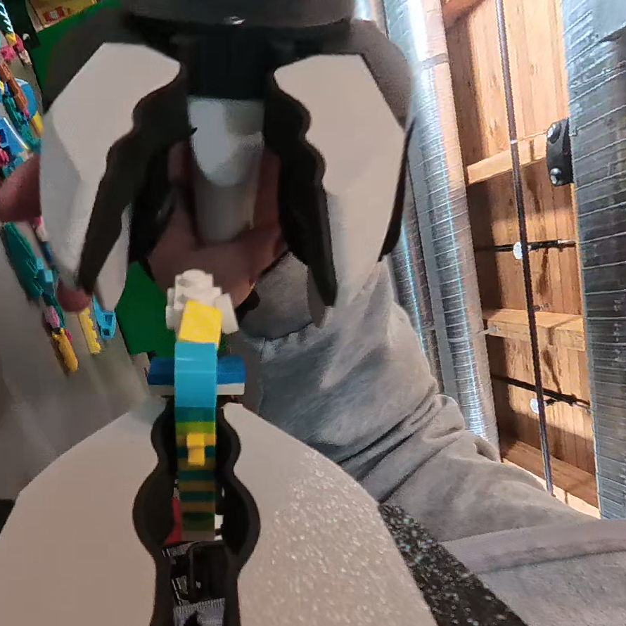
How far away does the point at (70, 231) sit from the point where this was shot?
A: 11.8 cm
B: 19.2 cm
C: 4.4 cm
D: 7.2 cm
A

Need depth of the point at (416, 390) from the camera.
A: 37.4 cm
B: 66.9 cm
A

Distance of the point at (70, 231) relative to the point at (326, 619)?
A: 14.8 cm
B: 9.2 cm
B

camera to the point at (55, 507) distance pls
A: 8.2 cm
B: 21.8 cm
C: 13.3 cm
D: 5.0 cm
A

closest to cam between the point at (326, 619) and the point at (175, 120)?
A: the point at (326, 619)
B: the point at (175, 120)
A

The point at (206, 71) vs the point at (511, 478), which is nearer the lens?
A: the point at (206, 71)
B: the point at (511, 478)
A

